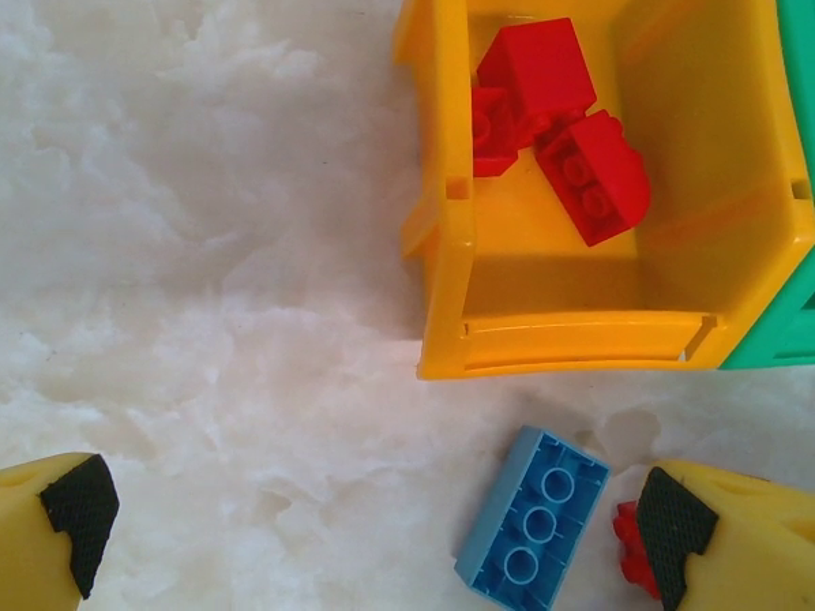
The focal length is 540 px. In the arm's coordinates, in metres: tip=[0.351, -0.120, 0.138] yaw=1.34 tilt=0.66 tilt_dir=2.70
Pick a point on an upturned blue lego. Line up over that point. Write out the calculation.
Upturned blue lego: pixel (532, 513)
Spot straight below the gripper: (323, 432)
Offset right in the picture ≈ 0.079 m
Offset up in the picture ≈ -0.029 m
Picture right, in the arm's axes = (cos(yaw), sin(yaw)) = (cos(1.34), sin(1.34)) = (0.229, 0.973)
Picture up, in the arm's axes = (-sin(yaw), cos(yaw)) = (-0.973, 0.229)
Move = offset right × picture right + offset up × picture up = 0.079 × (0.229, 0.973) + (-0.029) × (-0.973, 0.229) = (0.046, 0.070) m
New position = tip + move = (0.351, -0.120) + (0.046, 0.070) = (0.397, -0.050) m
Length of the move = √(0.046² + 0.070²) = 0.084 m
Lined up already (within 0.02 m)? 0.084 ≥ 0.02, so no
